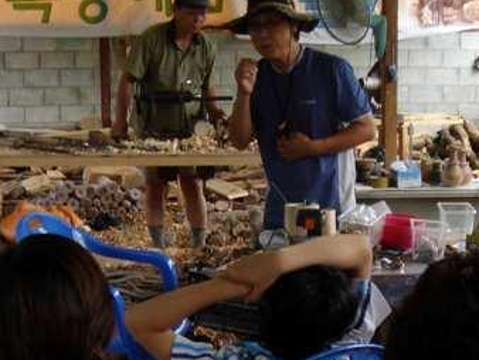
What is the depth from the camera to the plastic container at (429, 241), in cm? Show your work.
Edge pixels: (428, 219), (428, 263)
Actual size parallel to the image plane ~ 14.7 cm
Apparent size = 263 - 219 = 44 px
Focal length ~ 980 px
Distance = focal length * actual size / apparent size = 980 * 14.7 / 44 = 327.4 cm
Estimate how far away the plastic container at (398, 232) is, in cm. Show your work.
Edge pixels: (396, 213), (396, 251)
Actual size parallel to the image plane ~ 12.9 cm
Apparent size = 251 - 213 = 38 px
Distance = focal length * actual size / apparent size = 980 * 12.9 / 38 = 332.7 cm
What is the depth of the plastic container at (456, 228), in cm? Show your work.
Edge pixels: (461, 202), (461, 249)
Actual size parallel to the image plane ~ 17.1 cm
Apparent size = 249 - 202 = 47 px
Distance = focal length * actual size / apparent size = 980 * 17.1 / 47 = 356.6 cm
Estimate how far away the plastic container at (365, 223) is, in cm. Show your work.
Edge pixels: (340, 217), (381, 236)
Actual size parallel to the image plane ~ 15.5 cm
Apparent size = sqrt((381 - 340)**2 + (236 - 217)**2) = 45 px
Distance = focal length * actual size / apparent size = 980 * 15.5 / 45 = 337.6 cm
